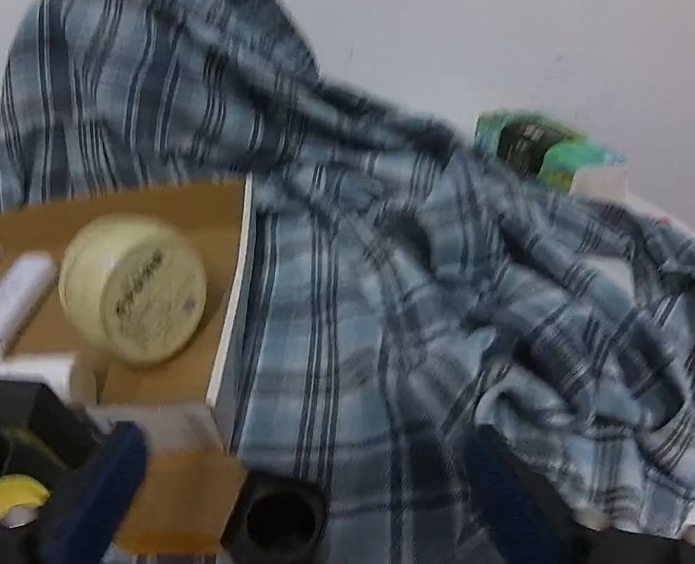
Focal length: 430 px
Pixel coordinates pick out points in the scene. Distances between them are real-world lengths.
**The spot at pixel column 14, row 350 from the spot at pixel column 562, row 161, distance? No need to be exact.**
about 0.43 meters

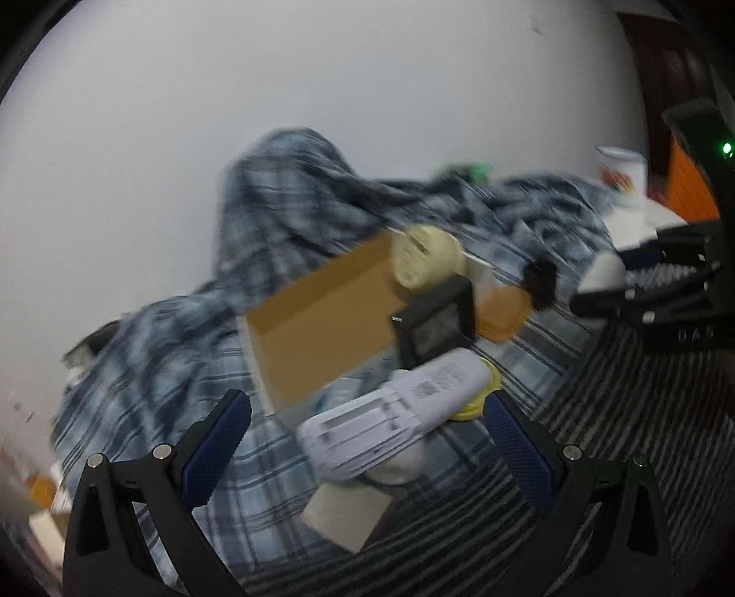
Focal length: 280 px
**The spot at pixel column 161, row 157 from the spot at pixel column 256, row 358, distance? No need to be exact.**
about 0.41 meters

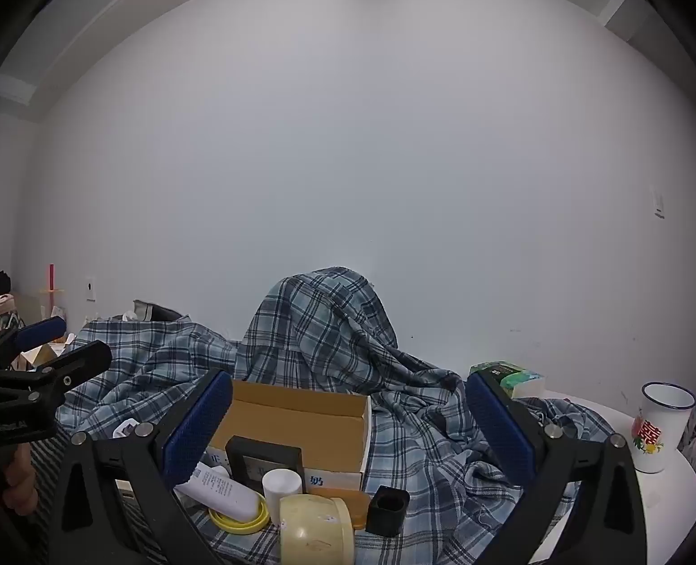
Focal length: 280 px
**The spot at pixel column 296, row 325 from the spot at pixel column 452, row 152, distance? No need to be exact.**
about 0.51 meters

